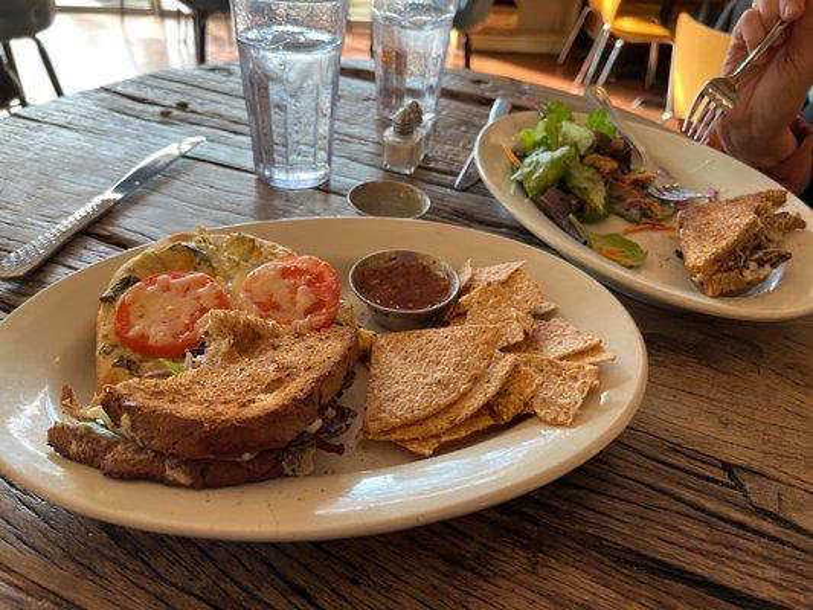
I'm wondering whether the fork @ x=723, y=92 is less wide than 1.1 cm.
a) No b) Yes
a)
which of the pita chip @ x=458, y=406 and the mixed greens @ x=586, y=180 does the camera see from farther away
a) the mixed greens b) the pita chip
a)
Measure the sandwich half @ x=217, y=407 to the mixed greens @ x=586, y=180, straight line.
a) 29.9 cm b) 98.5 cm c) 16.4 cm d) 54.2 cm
a)
